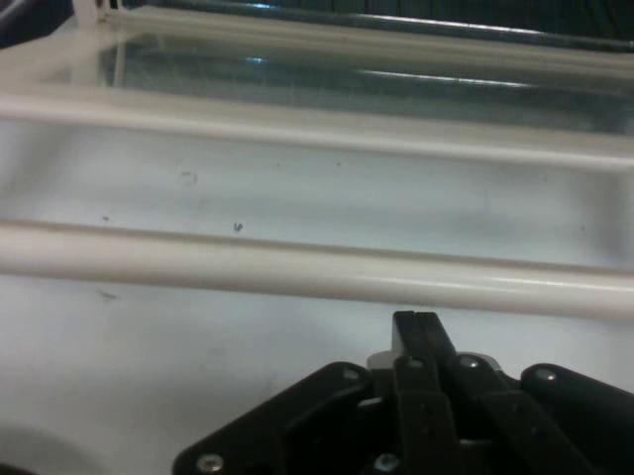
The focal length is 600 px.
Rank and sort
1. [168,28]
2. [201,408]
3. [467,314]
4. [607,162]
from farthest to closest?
[168,28]
[467,314]
[201,408]
[607,162]

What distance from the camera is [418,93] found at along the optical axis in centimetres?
45.4

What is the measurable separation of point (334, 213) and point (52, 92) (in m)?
0.211

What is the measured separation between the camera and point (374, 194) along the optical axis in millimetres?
389

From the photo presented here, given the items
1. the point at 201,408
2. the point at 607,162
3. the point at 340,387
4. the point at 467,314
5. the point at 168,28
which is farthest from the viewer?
the point at 168,28

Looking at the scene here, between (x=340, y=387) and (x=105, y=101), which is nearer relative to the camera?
(x=340, y=387)

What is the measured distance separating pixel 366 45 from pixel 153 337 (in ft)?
0.765

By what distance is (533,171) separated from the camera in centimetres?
41.7

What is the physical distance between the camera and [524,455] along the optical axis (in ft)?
0.320

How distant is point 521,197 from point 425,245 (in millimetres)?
84

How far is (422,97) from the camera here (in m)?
0.454

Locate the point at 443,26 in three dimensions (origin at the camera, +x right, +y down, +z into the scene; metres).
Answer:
(0.085, -0.143, 0.408)

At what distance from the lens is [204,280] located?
19.6 centimetres

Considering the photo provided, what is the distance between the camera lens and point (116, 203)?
1.192 ft

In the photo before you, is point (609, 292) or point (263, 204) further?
point (263, 204)

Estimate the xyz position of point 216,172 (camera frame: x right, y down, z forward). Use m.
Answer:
(-0.066, -0.042, 0.388)

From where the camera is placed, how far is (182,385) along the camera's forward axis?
0.295 metres

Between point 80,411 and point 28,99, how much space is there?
16.1cm

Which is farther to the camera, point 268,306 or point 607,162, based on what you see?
point 268,306

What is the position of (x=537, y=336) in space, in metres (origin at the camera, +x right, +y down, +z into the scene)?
(0.121, 0.055, 0.332)

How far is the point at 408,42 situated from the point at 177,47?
15.6cm

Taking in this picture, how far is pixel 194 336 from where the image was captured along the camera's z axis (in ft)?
1.022

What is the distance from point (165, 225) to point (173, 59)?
134 millimetres
